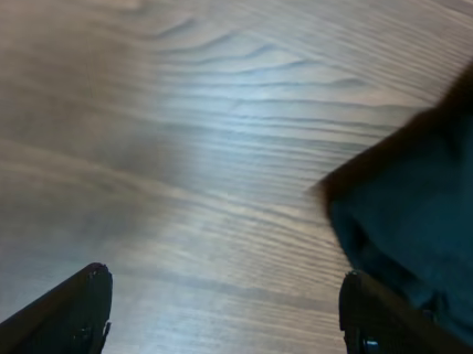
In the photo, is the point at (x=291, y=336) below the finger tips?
Yes.
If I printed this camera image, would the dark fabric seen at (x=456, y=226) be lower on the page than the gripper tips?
No.
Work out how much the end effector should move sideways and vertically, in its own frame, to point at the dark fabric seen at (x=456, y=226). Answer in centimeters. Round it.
Right: 17 centimeters, down: 9 centimeters.
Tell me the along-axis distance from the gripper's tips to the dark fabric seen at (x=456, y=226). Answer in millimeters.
Approximately 145 millimeters.
